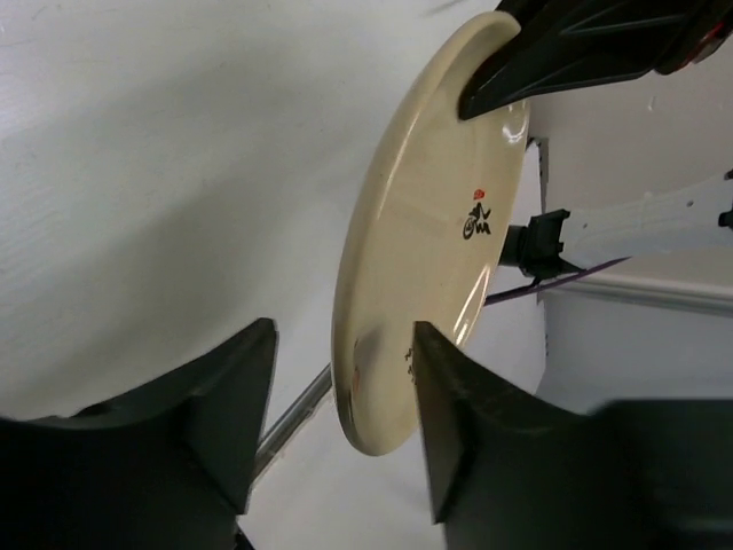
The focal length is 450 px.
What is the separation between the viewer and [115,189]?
249 mm

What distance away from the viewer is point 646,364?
3.418 feet

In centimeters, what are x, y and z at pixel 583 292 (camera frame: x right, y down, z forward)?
(46.9, 2.8, 93.0)

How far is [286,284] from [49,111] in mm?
195

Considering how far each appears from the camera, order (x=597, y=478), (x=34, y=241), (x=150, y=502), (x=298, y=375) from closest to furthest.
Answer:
(x=597, y=478)
(x=150, y=502)
(x=34, y=241)
(x=298, y=375)

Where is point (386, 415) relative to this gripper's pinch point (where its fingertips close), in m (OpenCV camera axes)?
(0.016, 0.032, 0.012)

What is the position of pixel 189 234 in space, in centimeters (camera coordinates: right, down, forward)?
(-10.9, -2.9, 28.9)

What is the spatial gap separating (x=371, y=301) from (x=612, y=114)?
2.730ft

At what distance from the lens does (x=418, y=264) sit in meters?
0.175

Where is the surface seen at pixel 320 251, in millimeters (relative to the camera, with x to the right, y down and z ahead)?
(-33, -24, 395)

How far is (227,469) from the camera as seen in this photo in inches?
3.78

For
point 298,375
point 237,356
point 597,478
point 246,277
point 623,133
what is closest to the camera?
point 597,478

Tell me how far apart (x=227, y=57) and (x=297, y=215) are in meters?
0.124

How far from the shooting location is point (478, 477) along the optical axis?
0.063m

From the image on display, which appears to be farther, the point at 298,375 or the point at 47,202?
the point at 298,375

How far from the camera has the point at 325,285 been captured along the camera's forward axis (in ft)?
1.334

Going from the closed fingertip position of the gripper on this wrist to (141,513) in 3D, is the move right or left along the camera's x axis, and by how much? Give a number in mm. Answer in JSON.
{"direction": "left", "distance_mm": 26}

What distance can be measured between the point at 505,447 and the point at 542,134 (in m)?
0.936

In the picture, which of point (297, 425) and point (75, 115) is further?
point (297, 425)

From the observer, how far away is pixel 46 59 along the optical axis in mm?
215

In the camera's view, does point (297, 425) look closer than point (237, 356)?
No

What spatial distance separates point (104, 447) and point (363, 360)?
0.098m

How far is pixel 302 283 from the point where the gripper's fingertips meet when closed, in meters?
0.236

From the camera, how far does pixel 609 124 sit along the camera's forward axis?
79.2 cm

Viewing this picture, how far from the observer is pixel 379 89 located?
1.432 feet

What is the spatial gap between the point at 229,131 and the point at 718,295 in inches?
34.72

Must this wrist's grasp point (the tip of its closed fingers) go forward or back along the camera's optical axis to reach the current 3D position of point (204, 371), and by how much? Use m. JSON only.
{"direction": "back", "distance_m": 0.053}
